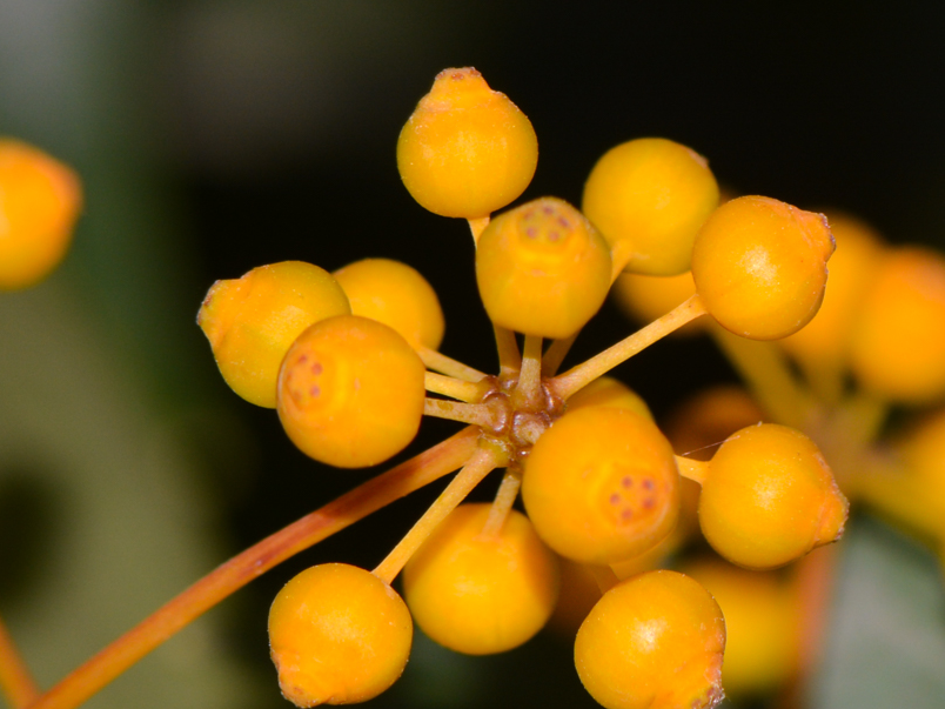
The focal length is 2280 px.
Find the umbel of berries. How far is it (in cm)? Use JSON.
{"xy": [531, 413], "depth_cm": 7.4}
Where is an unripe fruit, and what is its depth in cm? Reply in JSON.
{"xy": [602, 486], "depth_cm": 6.9}
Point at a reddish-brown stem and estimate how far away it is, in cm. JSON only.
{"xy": [173, 619], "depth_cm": 7.7}
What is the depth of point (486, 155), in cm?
7.5
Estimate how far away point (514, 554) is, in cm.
7.7
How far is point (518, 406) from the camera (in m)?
0.074
